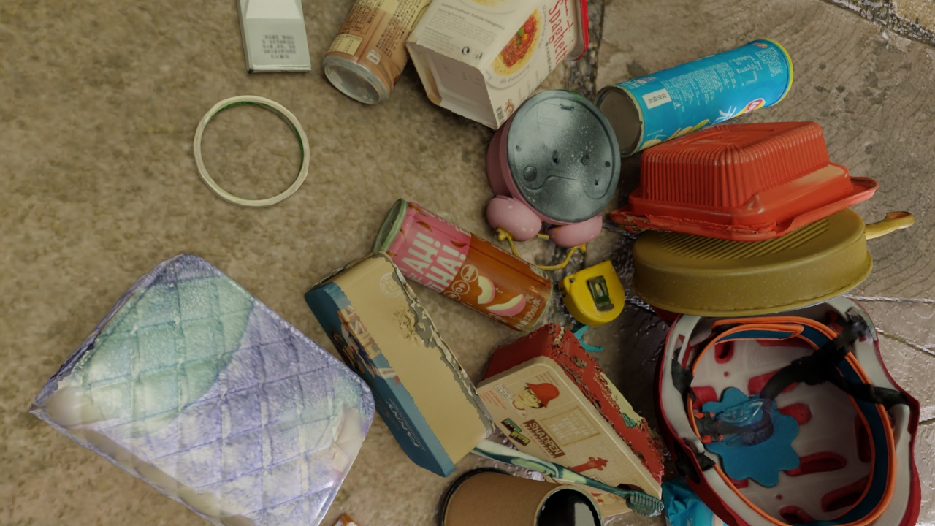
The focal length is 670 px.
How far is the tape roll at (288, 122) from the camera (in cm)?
51.6
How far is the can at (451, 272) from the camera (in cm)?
55.6
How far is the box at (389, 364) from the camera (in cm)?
51.8
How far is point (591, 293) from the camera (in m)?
0.612
